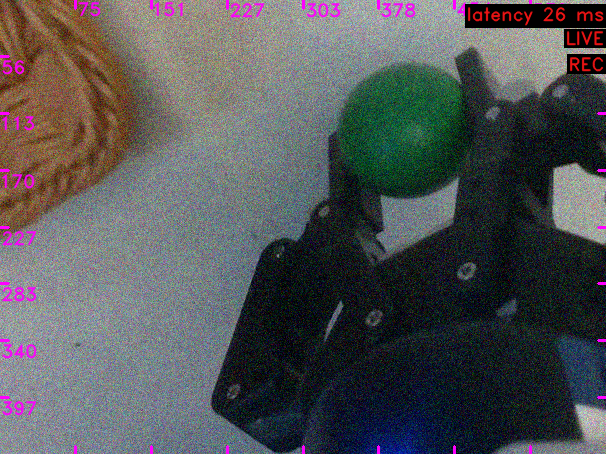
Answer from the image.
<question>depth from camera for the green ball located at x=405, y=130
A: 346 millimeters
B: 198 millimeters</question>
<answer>B</answer>
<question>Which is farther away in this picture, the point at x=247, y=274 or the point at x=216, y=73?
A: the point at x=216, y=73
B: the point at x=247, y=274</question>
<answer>B</answer>
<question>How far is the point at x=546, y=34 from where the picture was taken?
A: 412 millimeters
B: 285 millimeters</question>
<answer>B</answer>
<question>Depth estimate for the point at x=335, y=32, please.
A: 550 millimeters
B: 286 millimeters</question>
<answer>B</answer>
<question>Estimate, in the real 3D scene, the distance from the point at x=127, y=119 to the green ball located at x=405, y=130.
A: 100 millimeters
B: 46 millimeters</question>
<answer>A</answer>
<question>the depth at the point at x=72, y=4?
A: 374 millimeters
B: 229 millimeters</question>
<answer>B</answer>
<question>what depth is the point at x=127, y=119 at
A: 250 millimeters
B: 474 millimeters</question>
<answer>A</answer>
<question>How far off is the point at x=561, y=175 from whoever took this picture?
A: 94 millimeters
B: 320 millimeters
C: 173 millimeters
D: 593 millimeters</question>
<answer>B</answer>
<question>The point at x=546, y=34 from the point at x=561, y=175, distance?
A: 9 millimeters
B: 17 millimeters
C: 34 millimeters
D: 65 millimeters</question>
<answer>D</answer>
